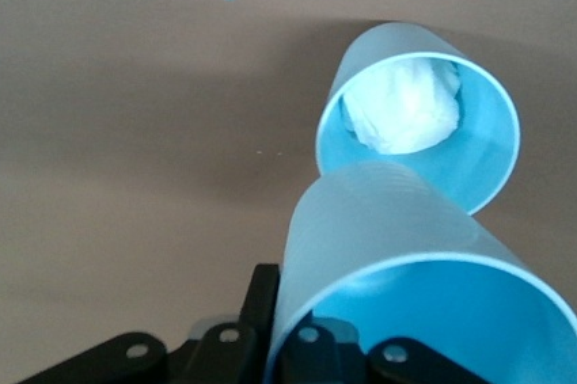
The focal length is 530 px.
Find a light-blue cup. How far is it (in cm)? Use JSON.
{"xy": [384, 258], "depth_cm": 11.0}
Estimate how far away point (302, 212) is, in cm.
17.4
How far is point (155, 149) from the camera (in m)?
0.299
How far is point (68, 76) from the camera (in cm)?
28.2
